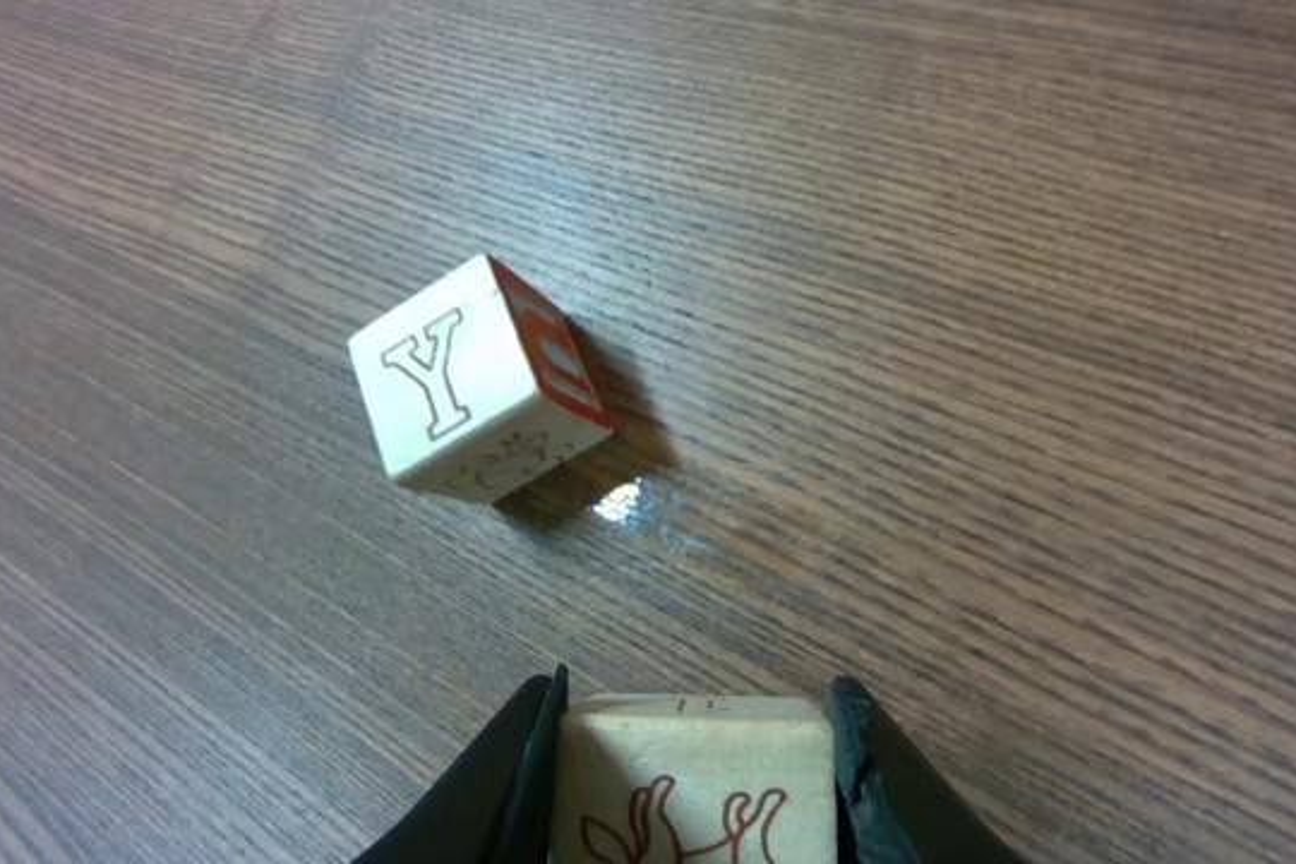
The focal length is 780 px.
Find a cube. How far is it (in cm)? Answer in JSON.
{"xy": [483, 409], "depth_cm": 12.5}
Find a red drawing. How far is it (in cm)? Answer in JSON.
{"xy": [654, 831], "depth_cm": 7.9}
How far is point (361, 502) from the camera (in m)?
0.165
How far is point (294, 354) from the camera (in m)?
0.180
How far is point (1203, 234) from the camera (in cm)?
12.6
